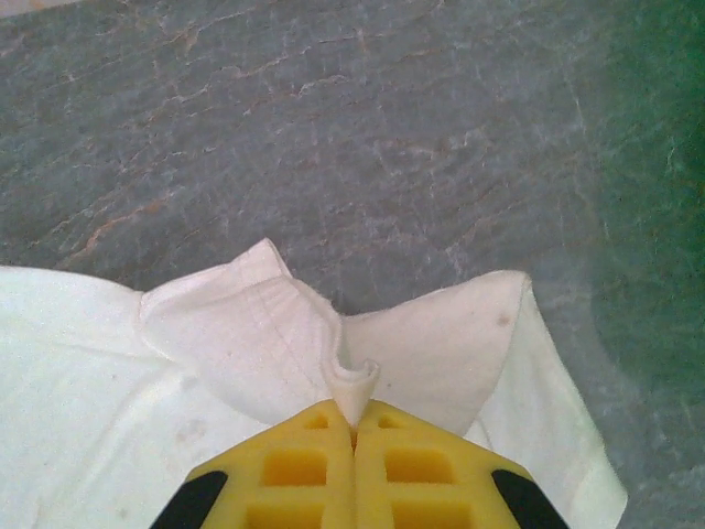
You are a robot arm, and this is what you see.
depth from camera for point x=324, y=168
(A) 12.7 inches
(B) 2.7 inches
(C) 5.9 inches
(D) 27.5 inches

(A)

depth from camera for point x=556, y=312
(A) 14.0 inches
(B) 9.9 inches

(B)

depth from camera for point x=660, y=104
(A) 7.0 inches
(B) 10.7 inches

(B)

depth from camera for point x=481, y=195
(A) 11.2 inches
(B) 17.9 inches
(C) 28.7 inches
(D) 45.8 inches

(A)

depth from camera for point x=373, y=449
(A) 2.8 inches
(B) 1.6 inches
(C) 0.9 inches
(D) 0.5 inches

(A)

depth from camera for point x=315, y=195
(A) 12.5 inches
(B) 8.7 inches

(A)

